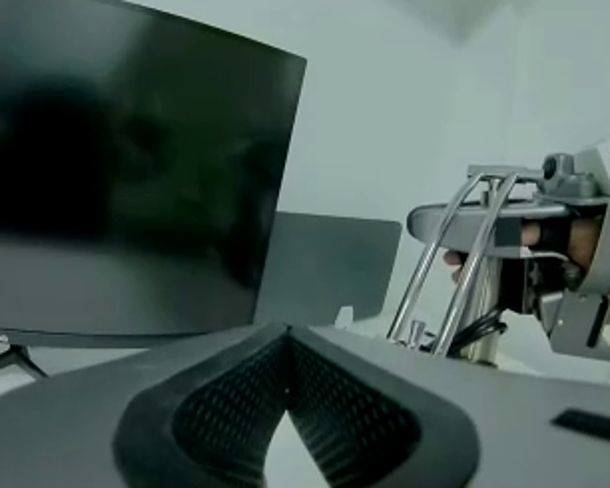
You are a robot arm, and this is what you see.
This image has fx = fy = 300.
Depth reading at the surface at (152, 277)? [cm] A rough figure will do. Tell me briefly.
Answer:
Close to 31 cm.
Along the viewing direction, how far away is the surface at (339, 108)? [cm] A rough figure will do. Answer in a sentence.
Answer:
It's roughly 59 cm from the lens.
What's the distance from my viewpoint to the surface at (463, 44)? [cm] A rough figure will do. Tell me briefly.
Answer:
72 cm from the camera.
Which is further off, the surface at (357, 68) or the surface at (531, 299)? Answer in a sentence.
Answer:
That's the surface at (357, 68).
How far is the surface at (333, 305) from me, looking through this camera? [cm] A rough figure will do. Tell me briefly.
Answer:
Depth: 65 cm.
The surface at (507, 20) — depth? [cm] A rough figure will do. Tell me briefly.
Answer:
About 61 cm.
